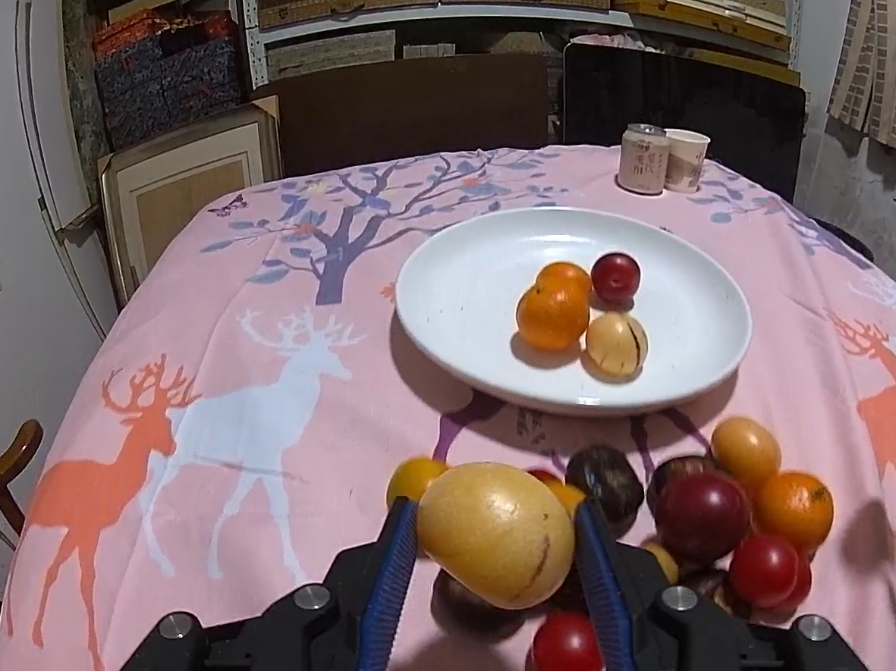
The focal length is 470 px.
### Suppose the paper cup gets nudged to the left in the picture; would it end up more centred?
yes

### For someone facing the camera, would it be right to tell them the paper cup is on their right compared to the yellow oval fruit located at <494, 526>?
no

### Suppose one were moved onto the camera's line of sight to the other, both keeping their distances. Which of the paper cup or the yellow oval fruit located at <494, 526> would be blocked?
the paper cup

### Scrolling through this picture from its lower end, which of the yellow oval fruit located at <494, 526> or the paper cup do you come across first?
the yellow oval fruit

